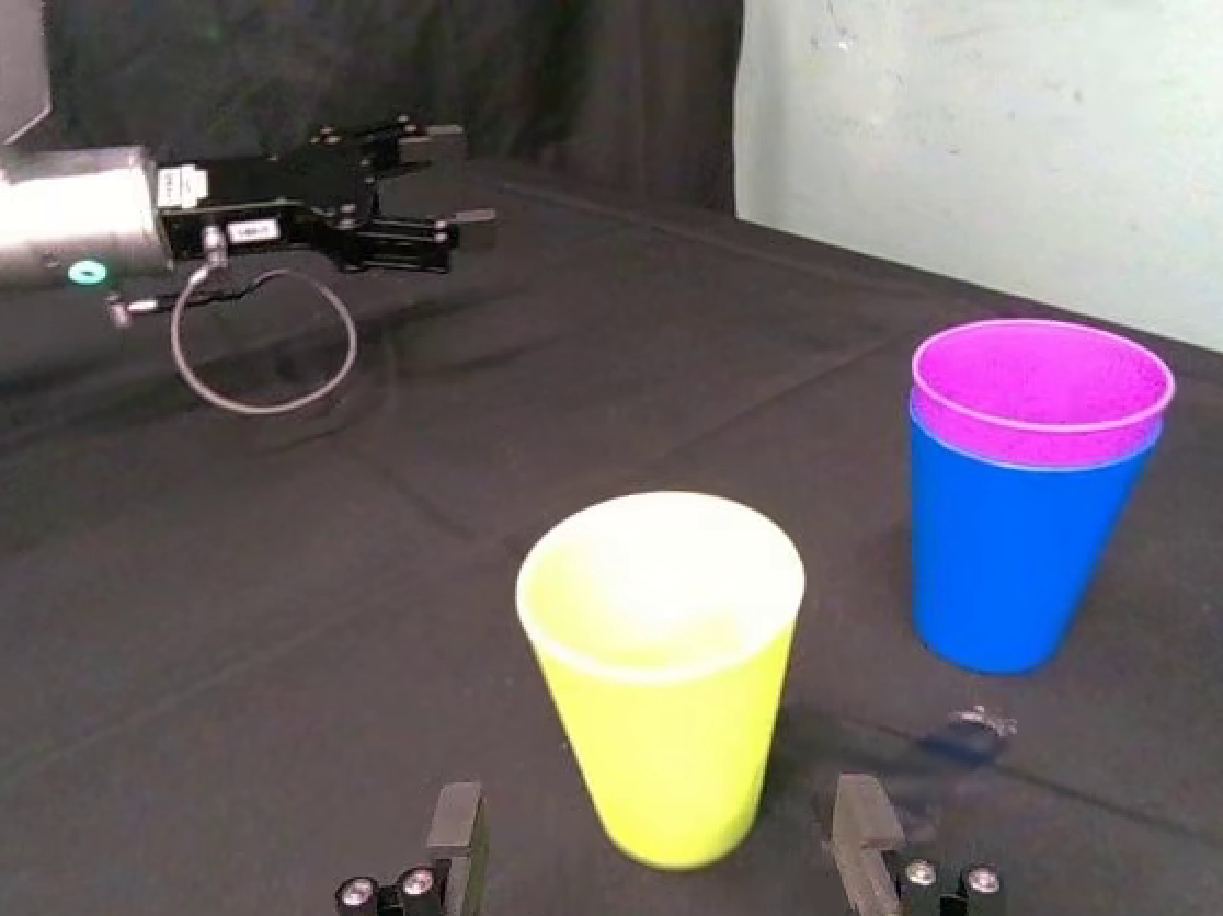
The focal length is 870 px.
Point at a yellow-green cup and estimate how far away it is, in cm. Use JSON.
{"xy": [656, 597], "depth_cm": 22.1}
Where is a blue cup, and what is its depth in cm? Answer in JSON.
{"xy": [1007, 537], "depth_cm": 22.7}
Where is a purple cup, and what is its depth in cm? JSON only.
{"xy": [1007, 393], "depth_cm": 26.0}
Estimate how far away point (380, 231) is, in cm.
39.3
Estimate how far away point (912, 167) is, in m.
0.806
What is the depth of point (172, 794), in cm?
26.1
